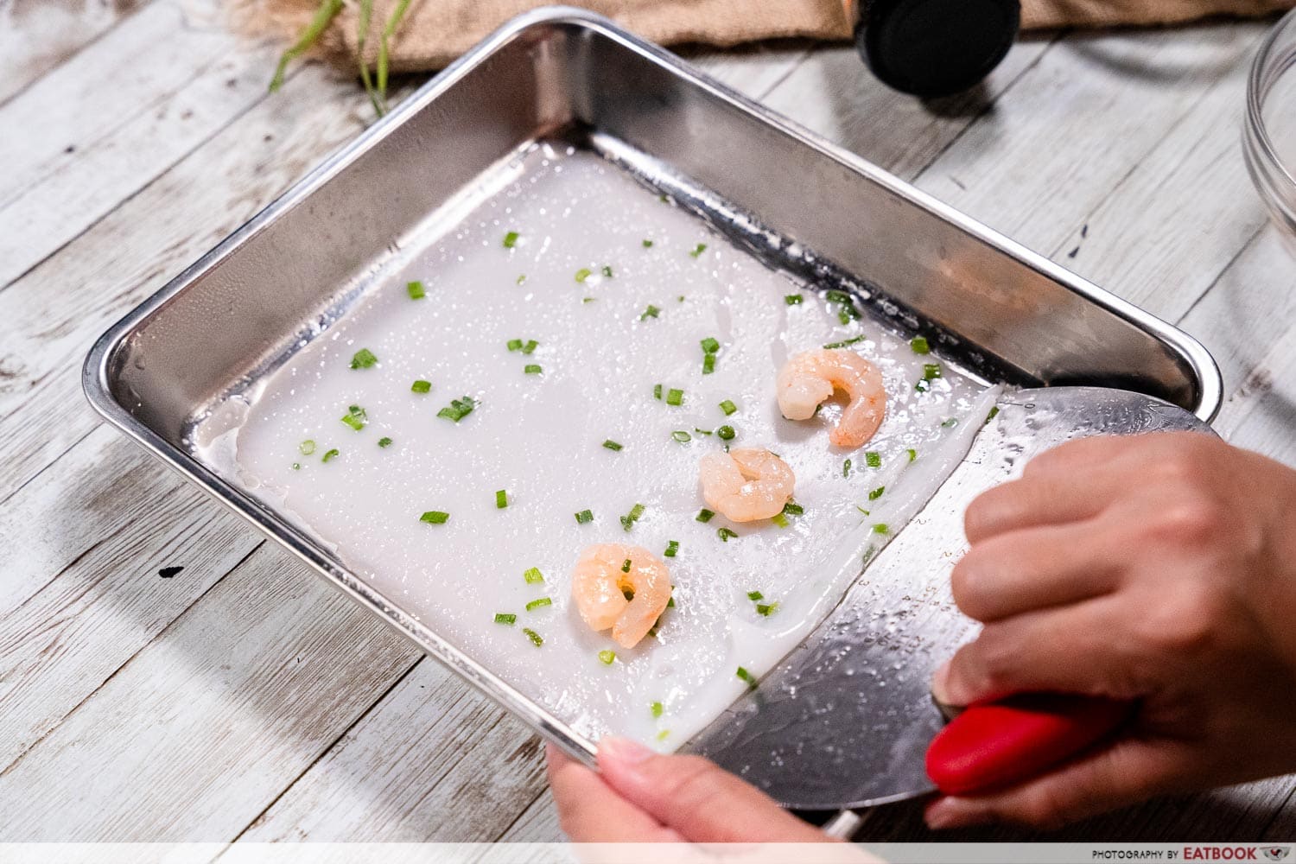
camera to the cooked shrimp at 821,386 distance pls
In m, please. It's roughly 0.634 metres from the lens.
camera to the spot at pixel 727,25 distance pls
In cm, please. Around 76.7 centimetres.
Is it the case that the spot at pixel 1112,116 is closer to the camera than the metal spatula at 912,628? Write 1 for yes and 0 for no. 0
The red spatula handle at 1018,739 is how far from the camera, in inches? It's 19.8 inches away.
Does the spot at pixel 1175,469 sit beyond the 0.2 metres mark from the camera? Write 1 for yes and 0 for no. 1
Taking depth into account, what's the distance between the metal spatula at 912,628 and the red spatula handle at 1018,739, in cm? About 6.9 centimetres apart.
